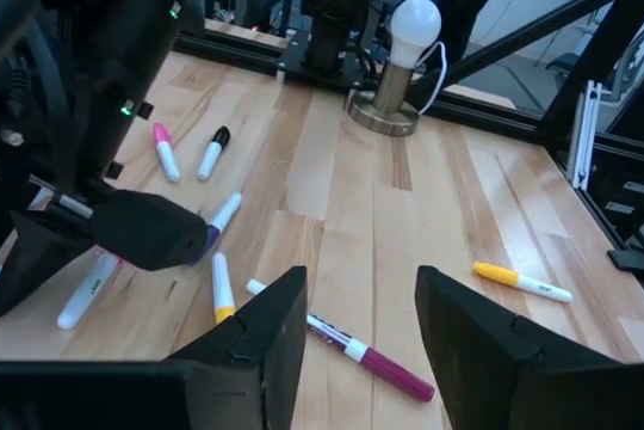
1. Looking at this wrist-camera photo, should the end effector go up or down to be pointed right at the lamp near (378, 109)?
Up
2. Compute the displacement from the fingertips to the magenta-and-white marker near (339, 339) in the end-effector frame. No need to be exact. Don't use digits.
Left: zero centimetres, then down: ten centimetres, then forward: eleven centimetres
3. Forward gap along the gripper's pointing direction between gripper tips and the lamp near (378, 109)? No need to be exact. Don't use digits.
Forty-four centimetres
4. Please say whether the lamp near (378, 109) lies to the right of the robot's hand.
Yes
